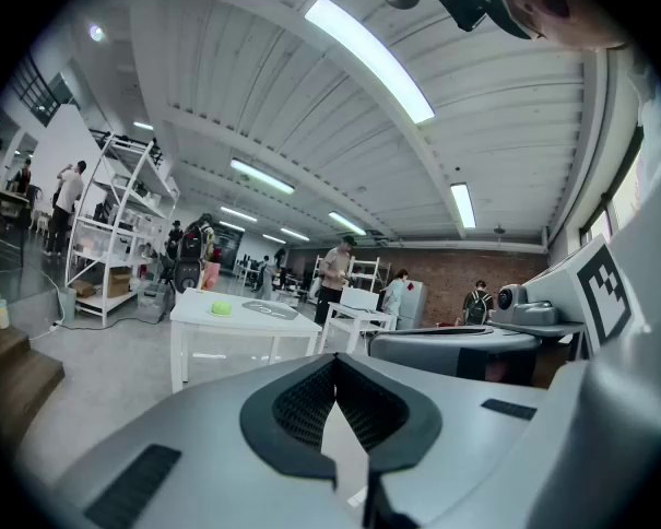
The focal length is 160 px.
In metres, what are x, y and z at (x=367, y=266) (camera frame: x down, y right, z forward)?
(0.052, 1.215, 5.325)

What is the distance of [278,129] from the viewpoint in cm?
201.0

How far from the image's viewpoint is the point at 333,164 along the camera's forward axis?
8.552 feet

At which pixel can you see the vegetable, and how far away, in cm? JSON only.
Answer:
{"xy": [221, 309], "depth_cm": 73.1}

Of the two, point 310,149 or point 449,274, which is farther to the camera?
point 449,274

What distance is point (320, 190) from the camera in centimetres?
316.7

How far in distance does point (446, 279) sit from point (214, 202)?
746.3 cm

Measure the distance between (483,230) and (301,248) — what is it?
6.168 meters

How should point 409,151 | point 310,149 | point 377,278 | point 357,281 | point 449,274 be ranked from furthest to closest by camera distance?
1. point 357,281
2. point 377,278
3. point 449,274
4. point 310,149
5. point 409,151

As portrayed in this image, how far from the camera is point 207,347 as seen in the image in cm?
157.2

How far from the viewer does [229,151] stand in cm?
260.9

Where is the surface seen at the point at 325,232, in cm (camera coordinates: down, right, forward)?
(-122.3, -21.0, 619.4)

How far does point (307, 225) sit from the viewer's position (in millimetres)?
6047

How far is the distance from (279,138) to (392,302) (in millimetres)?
3440

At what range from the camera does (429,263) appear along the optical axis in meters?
3.896

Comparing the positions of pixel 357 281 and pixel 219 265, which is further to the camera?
pixel 357 281

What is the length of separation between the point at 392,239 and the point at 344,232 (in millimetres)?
1702

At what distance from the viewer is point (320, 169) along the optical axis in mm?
2828
